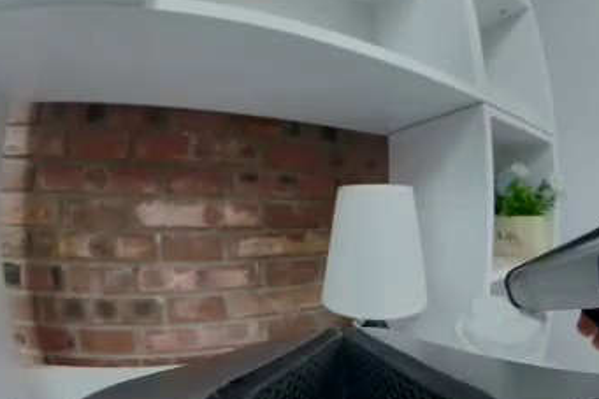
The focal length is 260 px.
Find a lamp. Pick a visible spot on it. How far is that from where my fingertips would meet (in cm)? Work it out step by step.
Where the fingertips would meet: pixel (353, 320), depth ≈ 11.0 cm
Lamp: pixel (373, 273), depth ≈ 32.1 cm
Forward = object depth − fingertip depth = 32.1 − 11.0 = 21.1 cm
Right of the fingertips ≈ 3.9 cm
Down from the fingertips ≈ 4.0 cm
Total distance = √(forward² + right² + down²) = √(21.1² + 3.9² + 4.0²) = 21.8 cm
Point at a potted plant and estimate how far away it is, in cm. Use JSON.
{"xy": [522, 204], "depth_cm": 44.3}
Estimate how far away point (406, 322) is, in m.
0.465
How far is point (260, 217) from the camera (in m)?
0.495
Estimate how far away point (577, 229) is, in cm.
66.5
